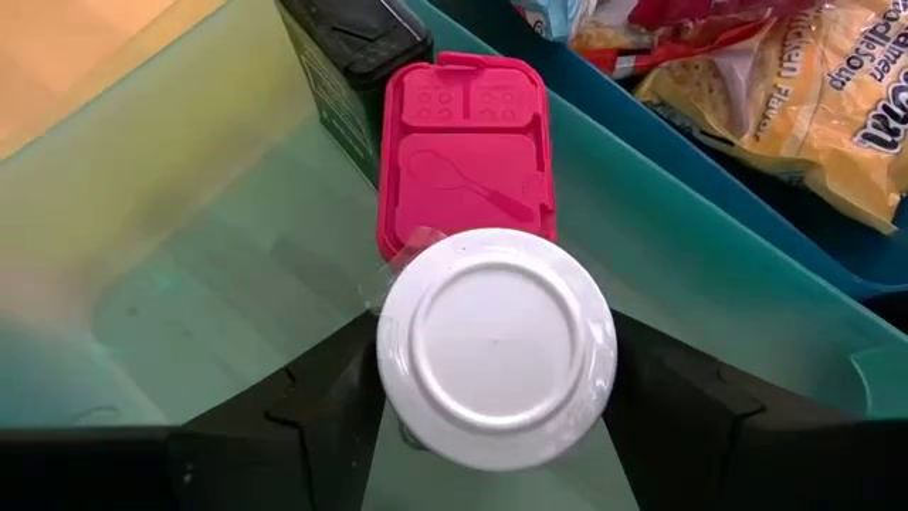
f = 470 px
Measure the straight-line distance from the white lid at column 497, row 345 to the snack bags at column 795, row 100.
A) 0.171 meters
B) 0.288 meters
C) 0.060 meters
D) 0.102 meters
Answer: A) 0.171 meters
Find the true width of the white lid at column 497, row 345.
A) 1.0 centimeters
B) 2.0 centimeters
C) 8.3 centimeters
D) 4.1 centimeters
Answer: D) 4.1 centimeters
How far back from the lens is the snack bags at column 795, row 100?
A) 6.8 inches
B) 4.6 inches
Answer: A) 6.8 inches
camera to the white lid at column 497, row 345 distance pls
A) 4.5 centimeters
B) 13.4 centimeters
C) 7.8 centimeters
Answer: C) 7.8 centimeters
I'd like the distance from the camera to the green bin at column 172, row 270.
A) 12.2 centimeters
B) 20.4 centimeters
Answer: B) 20.4 centimeters
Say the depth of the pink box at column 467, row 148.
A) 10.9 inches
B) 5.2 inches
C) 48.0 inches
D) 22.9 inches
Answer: B) 5.2 inches
